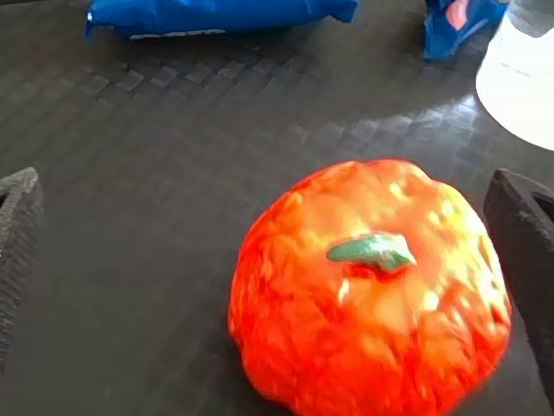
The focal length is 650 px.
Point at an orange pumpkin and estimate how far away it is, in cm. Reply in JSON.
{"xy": [368, 299], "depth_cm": 15.8}
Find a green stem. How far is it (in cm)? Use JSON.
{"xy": [377, 249], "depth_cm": 15.8}
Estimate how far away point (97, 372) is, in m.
0.200
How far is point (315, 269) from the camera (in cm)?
16.3
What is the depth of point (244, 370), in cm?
20.3
